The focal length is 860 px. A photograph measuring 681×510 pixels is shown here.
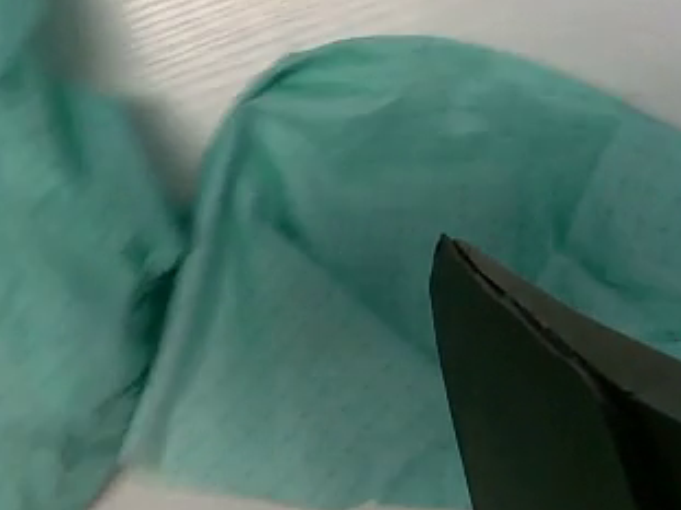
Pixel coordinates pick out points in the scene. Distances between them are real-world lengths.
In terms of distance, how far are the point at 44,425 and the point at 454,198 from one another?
0.148 meters

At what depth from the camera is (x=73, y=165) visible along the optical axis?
0.857ft

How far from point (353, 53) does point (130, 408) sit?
0.135 m

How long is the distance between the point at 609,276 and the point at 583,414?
0.191 metres

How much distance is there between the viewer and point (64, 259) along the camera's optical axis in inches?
10.35

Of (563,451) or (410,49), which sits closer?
(563,451)

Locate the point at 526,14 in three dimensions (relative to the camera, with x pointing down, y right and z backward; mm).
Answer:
(-73, 56, -260)

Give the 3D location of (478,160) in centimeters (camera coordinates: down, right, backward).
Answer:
(-2.9, 4.2, -26.7)

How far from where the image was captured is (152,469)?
0.974 ft

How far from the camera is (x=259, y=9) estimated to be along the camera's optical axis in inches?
10.33

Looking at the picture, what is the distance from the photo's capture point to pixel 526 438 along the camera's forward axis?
0.357ft

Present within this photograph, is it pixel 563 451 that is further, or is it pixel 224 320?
pixel 224 320

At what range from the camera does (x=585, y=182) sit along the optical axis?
26.7cm

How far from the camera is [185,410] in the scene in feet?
0.941

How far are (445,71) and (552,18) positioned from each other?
0.035 m

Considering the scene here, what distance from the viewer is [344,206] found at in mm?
271

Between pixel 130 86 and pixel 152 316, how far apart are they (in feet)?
0.245

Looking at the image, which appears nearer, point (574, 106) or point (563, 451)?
point (563, 451)

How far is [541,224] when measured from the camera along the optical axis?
27.1 centimetres

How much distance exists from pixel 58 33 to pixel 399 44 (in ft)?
0.361

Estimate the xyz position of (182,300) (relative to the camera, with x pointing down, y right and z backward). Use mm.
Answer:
(14, -50, -273)
